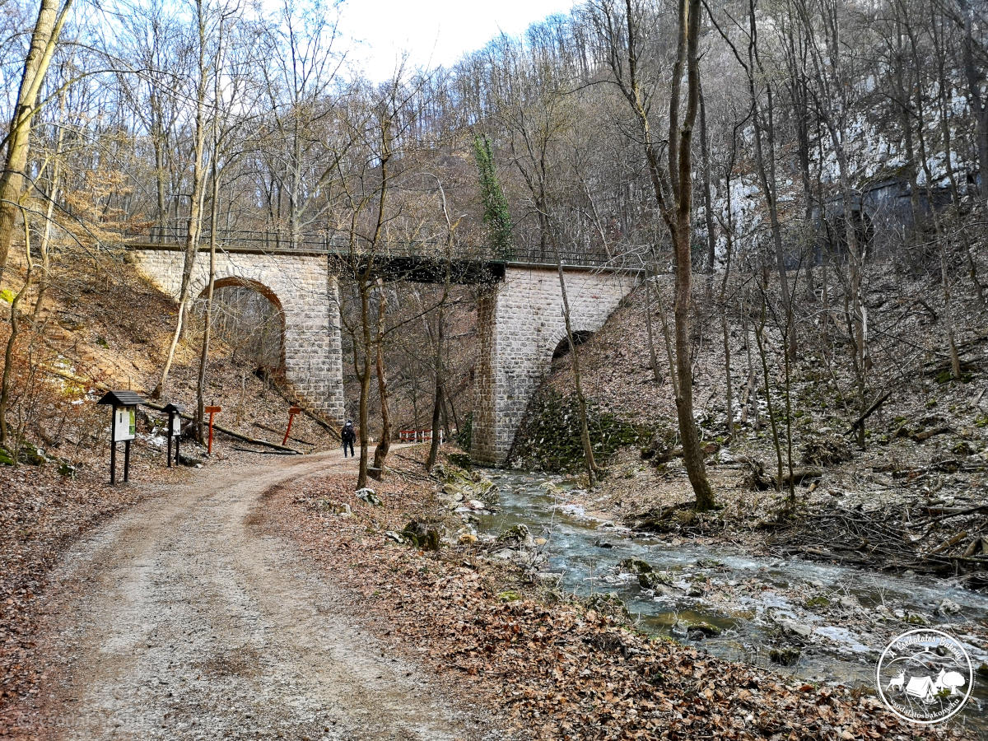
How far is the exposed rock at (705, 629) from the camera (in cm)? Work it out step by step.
Edge pixels: (687, 631), (720, 629)
Physical size ≈ 32.0 cm
Size in pixels = sqrt((720 - 687)^2 + (631 - 629)^2) = 33 px
Focal length ≈ 620 px
Depth = focal length * physical size / size in pixels = 620 * 32.0 / 33 = 601.2 cm
